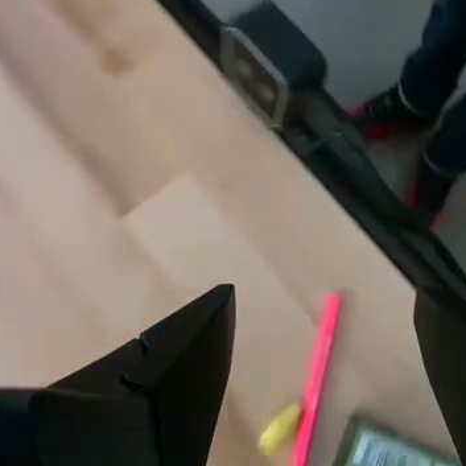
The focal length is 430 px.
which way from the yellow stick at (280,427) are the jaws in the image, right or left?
right

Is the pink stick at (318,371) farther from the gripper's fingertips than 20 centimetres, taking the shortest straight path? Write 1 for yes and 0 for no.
0

